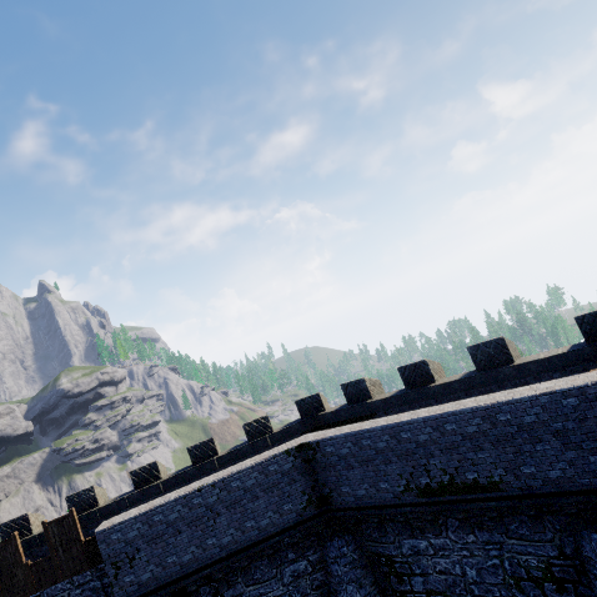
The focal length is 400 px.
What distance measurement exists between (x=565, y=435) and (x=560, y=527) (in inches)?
116

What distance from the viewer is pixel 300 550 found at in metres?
15.1

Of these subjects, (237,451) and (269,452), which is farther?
(237,451)

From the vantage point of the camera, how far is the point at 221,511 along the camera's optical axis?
14.6 m

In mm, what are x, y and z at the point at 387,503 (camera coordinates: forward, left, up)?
(13768, -2950, -7012)

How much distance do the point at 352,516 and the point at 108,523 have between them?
8.99m

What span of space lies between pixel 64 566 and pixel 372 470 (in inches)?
459

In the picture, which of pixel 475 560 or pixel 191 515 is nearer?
pixel 475 560

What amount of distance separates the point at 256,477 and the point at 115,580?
19.7 ft

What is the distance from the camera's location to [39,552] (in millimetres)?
16704

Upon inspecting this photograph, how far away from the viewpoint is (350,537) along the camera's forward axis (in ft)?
49.9

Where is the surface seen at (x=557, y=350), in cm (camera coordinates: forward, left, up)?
(1475, -900, -187)

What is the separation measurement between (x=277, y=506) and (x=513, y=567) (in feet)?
25.1

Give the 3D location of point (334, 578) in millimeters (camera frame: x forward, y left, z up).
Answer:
(14624, -1221, -10262)

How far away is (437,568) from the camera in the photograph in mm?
13676

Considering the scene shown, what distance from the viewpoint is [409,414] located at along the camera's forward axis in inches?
543

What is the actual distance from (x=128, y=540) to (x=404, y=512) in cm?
979

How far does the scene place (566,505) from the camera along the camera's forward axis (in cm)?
1118

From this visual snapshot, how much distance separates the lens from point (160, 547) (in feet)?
46.1

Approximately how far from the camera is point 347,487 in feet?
47.9

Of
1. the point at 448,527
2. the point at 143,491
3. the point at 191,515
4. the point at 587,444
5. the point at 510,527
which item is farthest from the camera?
the point at 143,491

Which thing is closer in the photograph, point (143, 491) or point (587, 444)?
point (587, 444)

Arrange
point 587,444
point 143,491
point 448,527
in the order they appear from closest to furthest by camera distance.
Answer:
1. point 587,444
2. point 448,527
3. point 143,491
